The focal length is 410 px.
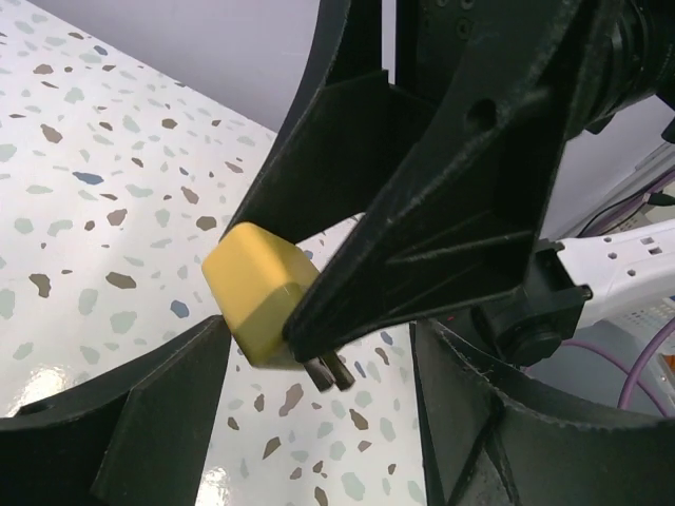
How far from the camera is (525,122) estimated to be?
0.357 feet

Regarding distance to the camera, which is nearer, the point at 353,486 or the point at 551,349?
the point at 353,486

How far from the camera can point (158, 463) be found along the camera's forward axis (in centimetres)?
8.9

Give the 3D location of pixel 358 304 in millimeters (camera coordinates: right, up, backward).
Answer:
(4, -14, -118)

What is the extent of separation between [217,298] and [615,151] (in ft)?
2.01

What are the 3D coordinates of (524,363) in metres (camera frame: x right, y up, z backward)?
(0.149, -0.088, -0.338)

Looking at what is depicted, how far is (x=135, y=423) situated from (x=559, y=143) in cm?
11.6

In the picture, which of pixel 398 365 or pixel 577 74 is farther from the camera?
pixel 398 365

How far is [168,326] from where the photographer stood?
295mm

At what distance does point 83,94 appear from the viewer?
389 mm

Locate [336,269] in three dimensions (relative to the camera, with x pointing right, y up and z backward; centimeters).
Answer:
(-0.2, -0.3, -11.2)

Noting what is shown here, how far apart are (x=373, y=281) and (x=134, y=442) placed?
6.8 cm

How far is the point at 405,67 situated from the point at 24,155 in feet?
1.05

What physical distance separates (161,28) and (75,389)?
51.6cm

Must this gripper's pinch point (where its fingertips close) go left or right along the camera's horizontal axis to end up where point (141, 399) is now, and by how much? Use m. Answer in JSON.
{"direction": "left", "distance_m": 0.032}

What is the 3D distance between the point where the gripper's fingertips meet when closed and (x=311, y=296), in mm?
37

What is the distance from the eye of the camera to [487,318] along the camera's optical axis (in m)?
0.34

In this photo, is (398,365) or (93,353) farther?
(398,365)

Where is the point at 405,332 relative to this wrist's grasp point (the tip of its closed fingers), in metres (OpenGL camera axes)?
(0.072, -0.055, -0.279)

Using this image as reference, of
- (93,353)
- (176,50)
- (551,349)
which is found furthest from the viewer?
(176,50)

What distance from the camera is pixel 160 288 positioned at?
1.018 feet

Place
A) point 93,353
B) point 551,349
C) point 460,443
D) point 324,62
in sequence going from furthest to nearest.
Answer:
point 551,349 > point 93,353 > point 324,62 > point 460,443

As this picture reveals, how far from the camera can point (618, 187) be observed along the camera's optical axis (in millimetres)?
583

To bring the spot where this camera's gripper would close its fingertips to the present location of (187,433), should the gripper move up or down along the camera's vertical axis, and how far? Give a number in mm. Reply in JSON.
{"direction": "down", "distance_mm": 21}

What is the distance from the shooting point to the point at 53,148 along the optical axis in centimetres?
33.5

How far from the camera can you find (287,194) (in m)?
0.15

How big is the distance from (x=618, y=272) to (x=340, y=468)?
0.26 m
